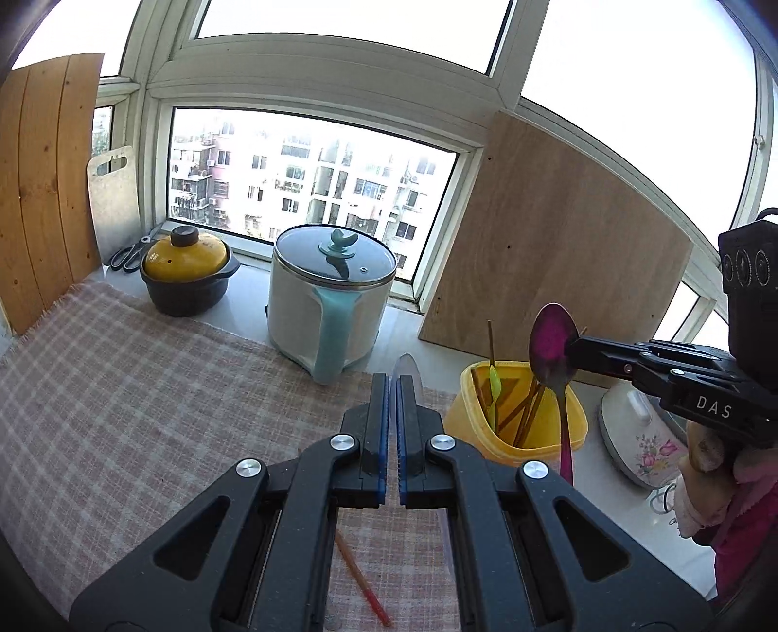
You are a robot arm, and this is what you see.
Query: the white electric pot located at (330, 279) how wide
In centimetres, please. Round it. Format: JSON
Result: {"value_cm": 15}
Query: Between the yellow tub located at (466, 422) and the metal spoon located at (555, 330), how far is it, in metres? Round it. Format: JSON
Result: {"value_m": 0.14}
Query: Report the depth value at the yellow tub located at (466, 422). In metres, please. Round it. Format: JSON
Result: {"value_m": 0.25}
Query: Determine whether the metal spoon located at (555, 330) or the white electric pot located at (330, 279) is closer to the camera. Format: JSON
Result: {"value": "metal spoon"}
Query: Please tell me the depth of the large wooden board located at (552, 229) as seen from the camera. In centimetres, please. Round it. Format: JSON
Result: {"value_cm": 43}
